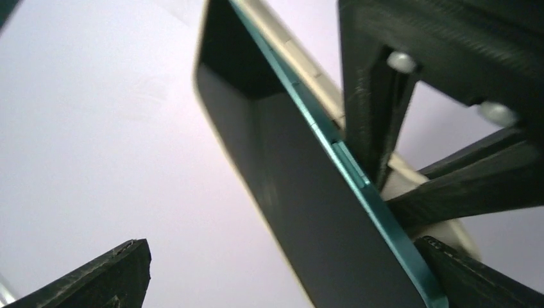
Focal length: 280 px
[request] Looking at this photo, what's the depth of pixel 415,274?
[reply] Approximately 0.079 meters.
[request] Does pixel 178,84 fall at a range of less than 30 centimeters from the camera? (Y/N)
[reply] N.
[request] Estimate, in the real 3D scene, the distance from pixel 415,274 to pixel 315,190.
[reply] Approximately 0.041 meters.
